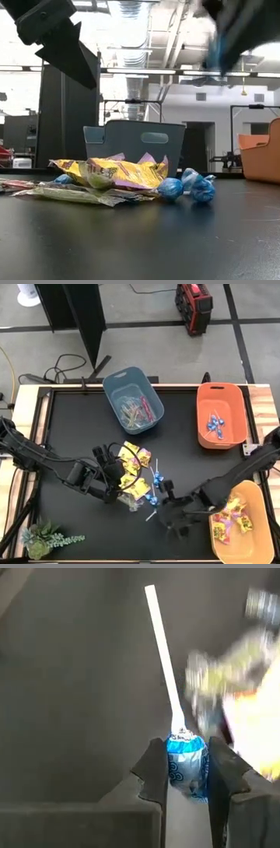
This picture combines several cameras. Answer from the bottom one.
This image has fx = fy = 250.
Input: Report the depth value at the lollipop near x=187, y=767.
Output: about 0.088 metres
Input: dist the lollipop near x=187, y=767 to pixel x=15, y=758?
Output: about 0.145 metres
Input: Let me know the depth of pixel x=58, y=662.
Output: about 0.213 metres
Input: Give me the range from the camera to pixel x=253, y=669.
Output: about 0.219 metres
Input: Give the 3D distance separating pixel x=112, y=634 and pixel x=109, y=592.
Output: about 0.046 metres
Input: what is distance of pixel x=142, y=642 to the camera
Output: about 0.232 metres
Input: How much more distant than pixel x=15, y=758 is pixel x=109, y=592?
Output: about 0.056 metres
